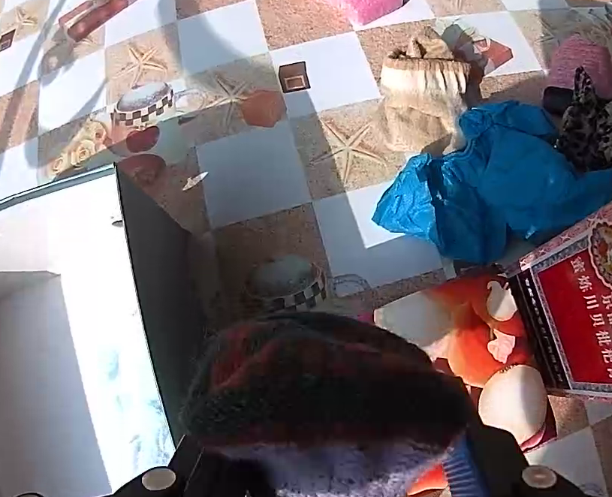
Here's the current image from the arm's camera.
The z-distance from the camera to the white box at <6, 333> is 28.0 centimetres.
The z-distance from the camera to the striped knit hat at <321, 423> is 7.4 centimetres.
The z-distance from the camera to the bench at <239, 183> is 29.5 centimetres.
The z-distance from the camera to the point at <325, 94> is 30.7 centimetres.
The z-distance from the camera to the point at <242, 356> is 8.9 centimetres.
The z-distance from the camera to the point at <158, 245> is 22.5 centimetres.
